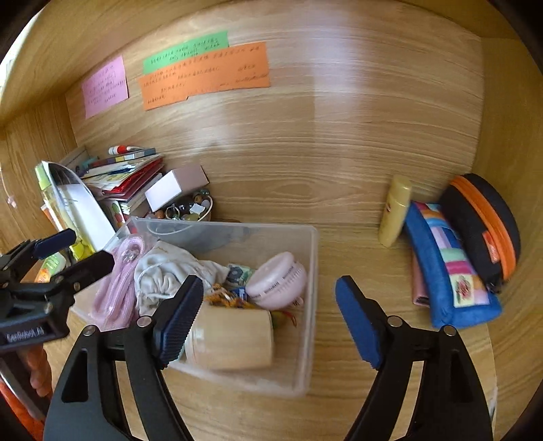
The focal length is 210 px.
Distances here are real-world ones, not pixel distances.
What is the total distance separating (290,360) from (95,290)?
24.0 cm

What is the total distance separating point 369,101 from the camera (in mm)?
206

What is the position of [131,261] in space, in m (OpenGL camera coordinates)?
(-0.149, -0.040, -0.190)

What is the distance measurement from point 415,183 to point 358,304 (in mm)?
268

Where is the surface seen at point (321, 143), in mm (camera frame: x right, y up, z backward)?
(71, 108, -256)

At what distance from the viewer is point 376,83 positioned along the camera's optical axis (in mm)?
188

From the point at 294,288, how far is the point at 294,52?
266 mm

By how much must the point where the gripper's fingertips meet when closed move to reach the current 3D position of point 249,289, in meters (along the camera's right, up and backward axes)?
(-0.019, -0.025, -0.063)

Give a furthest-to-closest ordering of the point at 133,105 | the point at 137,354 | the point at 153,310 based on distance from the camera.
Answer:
the point at 133,105, the point at 153,310, the point at 137,354

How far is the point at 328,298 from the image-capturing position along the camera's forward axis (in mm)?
225

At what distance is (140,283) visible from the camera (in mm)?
165

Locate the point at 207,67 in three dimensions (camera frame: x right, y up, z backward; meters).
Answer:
(-0.081, 0.210, -0.212)

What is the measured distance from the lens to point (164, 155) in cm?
31.0

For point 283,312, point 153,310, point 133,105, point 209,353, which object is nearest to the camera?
point 209,353

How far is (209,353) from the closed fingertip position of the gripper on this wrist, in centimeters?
7.5

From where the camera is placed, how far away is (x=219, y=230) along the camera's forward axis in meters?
0.237

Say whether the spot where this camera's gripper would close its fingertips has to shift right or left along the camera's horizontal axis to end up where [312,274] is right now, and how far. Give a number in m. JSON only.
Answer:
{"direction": "right", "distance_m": 0.035}

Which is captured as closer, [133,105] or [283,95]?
[283,95]

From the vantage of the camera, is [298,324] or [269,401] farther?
[298,324]

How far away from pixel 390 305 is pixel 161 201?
0.329 m

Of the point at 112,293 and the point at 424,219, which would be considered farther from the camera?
the point at 424,219

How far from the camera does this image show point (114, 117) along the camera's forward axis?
0.272m

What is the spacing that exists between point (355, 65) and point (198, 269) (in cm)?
29.5

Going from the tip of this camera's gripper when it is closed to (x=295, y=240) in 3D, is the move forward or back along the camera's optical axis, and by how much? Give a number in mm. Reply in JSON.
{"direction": "forward", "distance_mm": 95}

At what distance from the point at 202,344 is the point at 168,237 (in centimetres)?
17.6

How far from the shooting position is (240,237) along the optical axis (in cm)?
23.7

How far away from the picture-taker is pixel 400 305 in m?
0.199
